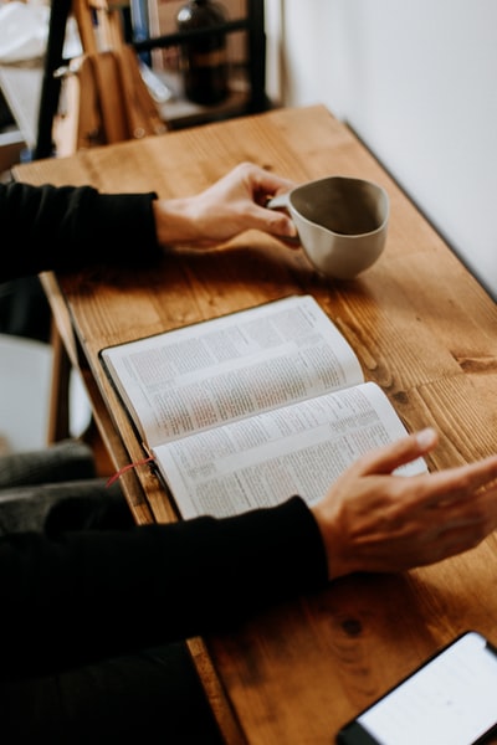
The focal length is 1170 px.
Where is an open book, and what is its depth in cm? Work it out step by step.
Position in the image: (252, 407)
Endpoints: (123, 400), (396, 415)
Size in the image = sqrt((396 - 123)^2 + (415 - 400)^2) = 273 px
Real size ≈ 22.6 cm
Distance = focal length * real size / size in the image = 1170 * 22.6 / 273 = 96.9 cm
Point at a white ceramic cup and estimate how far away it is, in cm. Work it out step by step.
Position in the image: (338, 222)
Endpoints: (292, 189), (379, 253)
Size in the image = sqrt((379 - 292)^2 + (253 - 189)^2) = 108 px
Real size ≈ 10.1 cm
Distance = focal length * real size / size in the image = 1170 * 10.1 / 108 = 109.4 cm
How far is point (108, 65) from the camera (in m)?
1.42
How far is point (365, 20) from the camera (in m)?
1.25
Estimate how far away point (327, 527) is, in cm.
87.6
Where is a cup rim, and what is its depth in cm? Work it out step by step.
Position in the image: (344, 179)
Endpoints: (287, 196), (389, 209)
Size in the image = sqrt((389 - 287)^2 + (209 - 196)^2) = 103 px
Real size ≈ 9.4 cm
Distance = focal length * real size / size in the image = 1170 * 9.4 / 103 = 106.8 cm
